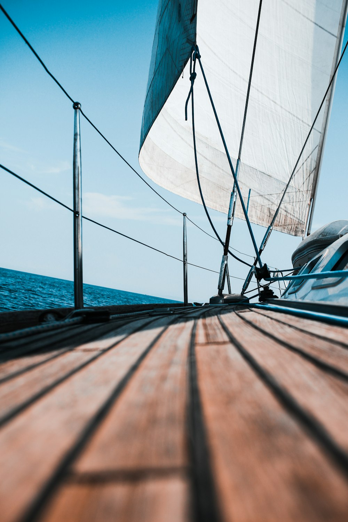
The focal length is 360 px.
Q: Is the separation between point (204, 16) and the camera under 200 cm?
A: Nope
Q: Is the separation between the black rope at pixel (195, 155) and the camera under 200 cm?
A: Nope
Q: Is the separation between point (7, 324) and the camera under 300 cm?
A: Yep
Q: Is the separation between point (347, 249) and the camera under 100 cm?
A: Nope
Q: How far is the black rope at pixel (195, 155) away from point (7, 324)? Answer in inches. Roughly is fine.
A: That's roughly 78 in.
